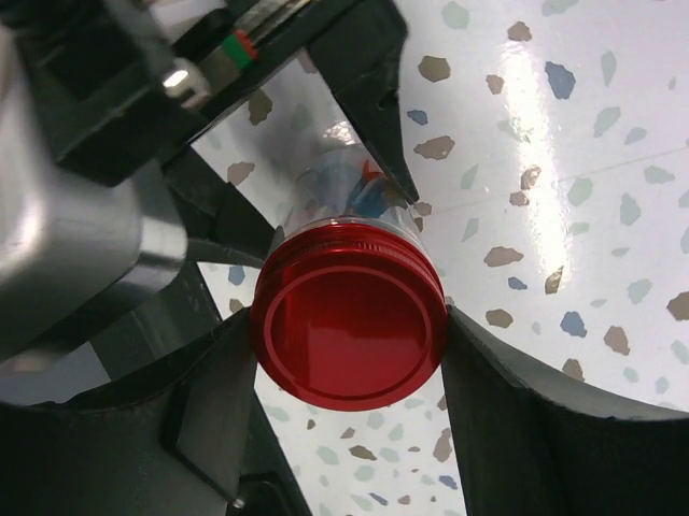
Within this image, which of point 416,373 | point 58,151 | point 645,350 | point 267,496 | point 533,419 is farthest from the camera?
point 267,496

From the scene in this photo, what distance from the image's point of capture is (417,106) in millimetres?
220

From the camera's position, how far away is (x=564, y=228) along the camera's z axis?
0.227 metres

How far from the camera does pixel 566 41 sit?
0.197m

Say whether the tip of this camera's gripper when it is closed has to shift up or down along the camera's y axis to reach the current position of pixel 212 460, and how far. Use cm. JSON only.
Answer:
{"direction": "down", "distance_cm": 2.7}

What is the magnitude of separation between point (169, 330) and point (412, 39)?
244 millimetres

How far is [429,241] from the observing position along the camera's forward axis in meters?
0.245

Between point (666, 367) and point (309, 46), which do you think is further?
point (666, 367)

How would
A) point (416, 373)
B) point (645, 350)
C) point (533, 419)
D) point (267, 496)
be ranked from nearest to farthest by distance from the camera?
point (533, 419) < point (416, 373) < point (645, 350) < point (267, 496)

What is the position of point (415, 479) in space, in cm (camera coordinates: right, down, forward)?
(4.6, 16.0, 31.2)

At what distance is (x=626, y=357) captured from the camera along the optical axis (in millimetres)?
246

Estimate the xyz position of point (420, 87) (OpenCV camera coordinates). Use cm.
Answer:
(3.5, -9.1, 21.7)

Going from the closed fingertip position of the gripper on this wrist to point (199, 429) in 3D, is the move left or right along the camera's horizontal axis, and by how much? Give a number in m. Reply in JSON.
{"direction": "left", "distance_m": 0.031}

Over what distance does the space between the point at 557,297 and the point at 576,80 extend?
0.115 meters

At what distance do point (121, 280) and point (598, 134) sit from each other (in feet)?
0.739

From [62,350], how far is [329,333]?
0.076m

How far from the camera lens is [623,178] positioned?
21.3 centimetres

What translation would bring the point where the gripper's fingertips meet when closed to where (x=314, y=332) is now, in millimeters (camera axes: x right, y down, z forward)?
(-10, 3, -17)

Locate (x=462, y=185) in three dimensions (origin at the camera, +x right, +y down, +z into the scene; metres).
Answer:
(0.059, -0.043, 0.230)

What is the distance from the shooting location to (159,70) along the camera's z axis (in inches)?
1.83

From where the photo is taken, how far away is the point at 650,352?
0.242m

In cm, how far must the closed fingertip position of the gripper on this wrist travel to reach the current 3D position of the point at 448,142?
12.2

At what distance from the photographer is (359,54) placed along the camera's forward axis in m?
0.094

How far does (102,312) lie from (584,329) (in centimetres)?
25.3

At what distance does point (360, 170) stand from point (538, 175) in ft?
0.316

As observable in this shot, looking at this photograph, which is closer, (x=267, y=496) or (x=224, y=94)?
(x=224, y=94)

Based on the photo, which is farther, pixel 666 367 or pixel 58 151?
pixel 666 367
